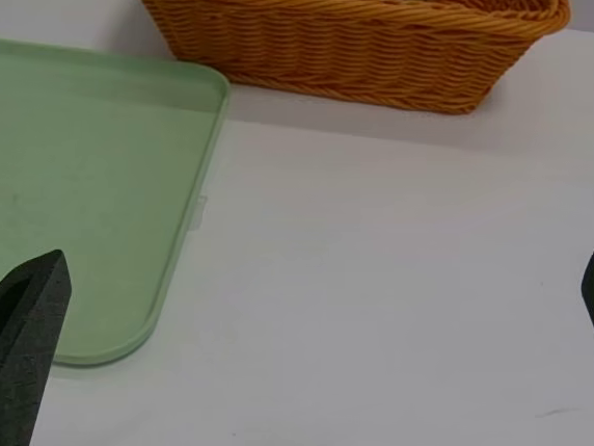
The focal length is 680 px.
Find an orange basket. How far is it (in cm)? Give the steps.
Position in the image: (290, 37)
Endpoints: (153, 17), (568, 17)
Span in pixels = 568 - 153 = 415 px
True span: about 26.5 cm
Distance = focal length * true span / span in pixels = 680 * 26.5 / 415 = 43.4 cm
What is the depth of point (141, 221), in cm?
38.8
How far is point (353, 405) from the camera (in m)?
0.315
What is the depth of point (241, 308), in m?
0.350
